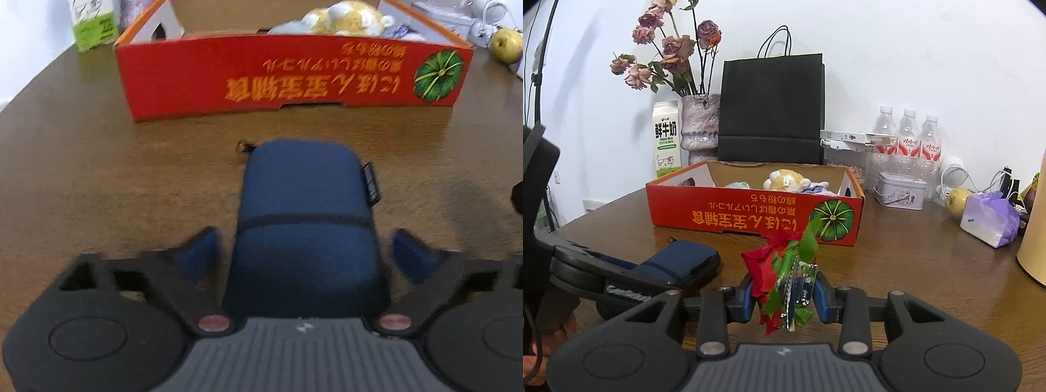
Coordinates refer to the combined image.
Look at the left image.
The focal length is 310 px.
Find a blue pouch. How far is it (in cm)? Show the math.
Position in the image: (304, 212)
Opposite edges: (236, 229), (374, 228)
Size in the image = sqrt((374 - 236)**2 + (229 - 228)**2) = 138 px
Physical size ~ 6.5 cm
Distance = focal length * physical size / size in the image = 310 * 6.5 / 138 = 14.6 cm
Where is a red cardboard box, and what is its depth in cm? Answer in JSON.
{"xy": [290, 79], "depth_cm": 25.0}
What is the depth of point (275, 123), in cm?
25.5
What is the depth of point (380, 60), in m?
0.26
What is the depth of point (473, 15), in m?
0.55
